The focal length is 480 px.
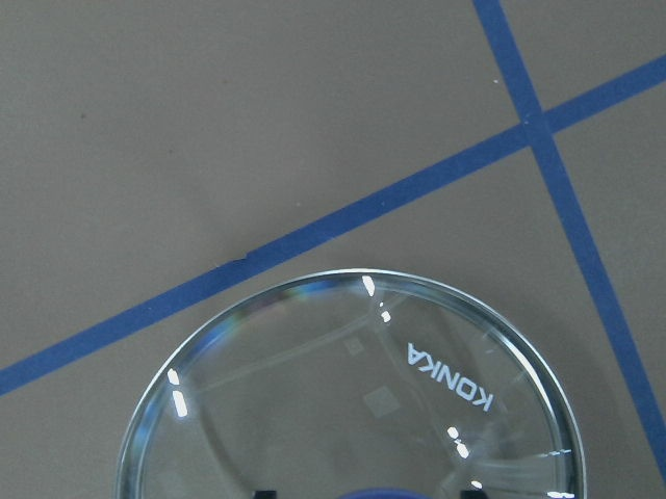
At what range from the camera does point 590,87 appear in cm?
20.4

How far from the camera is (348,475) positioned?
20.7 cm

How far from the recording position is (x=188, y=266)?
0.208m

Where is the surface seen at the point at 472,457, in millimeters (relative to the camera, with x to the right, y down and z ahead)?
(59, 87, 204)

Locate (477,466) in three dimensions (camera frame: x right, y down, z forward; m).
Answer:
(0.061, 0.091, 0.204)

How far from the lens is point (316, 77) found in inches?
7.88

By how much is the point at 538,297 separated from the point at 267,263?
0.120 m

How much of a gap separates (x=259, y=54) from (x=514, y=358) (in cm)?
16.4

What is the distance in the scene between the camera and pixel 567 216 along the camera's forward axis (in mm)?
213

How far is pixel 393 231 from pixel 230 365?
3.52 inches

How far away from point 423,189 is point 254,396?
113 mm

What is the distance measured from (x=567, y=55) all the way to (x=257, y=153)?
0.136 m

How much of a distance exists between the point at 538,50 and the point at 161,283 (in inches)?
7.38

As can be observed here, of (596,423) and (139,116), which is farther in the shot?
(596,423)

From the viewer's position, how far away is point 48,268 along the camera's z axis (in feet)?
0.673

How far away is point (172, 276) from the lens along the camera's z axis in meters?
0.208

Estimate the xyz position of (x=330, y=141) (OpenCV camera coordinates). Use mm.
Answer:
(-1, -46, 204)

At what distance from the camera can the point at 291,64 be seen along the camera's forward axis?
19.9 centimetres

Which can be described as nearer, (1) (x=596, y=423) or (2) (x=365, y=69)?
(2) (x=365, y=69)

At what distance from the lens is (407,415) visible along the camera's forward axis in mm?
204
